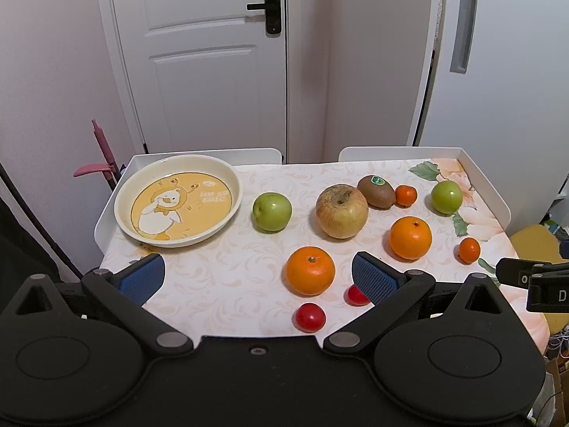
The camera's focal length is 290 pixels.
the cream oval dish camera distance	463 mm.
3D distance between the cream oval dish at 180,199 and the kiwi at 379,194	312 mm.
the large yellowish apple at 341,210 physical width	69 mm.
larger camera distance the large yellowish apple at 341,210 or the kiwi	The kiwi.
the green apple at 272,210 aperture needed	53 mm.
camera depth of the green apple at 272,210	389 mm.
